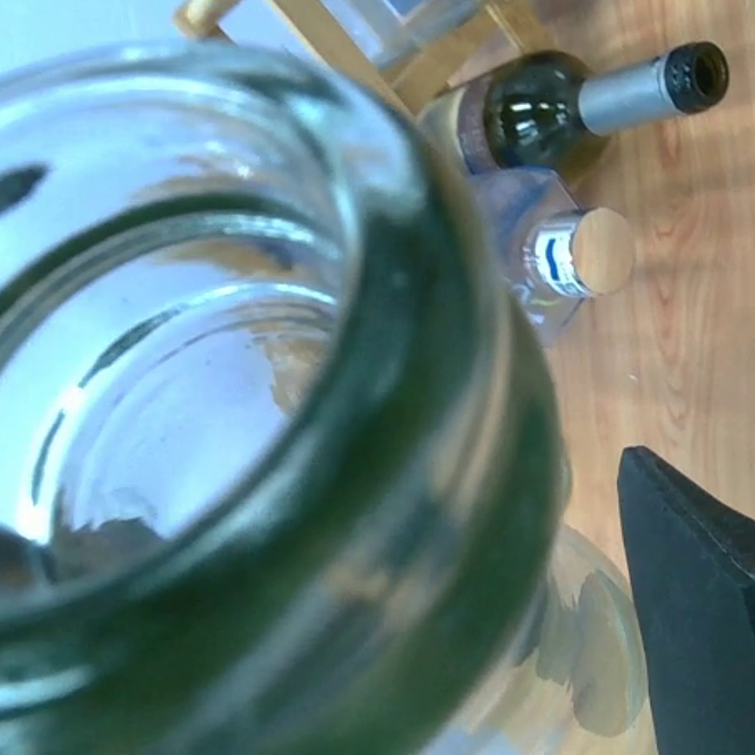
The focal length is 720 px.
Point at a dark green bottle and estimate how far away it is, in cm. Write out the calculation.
Pixel: (536, 113)
Endpoints: (571, 55), (578, 174)
Apparent size = √((578 − 571)² + (174 − 55)²) = 119 px
Actual size ≈ 6.0 cm
Distance = focal length × actual size ÷ apparent size = 720 × 6.0 ÷ 119 = 36.3 cm
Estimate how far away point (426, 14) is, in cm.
39.7
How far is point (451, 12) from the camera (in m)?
0.40
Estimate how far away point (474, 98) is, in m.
0.39
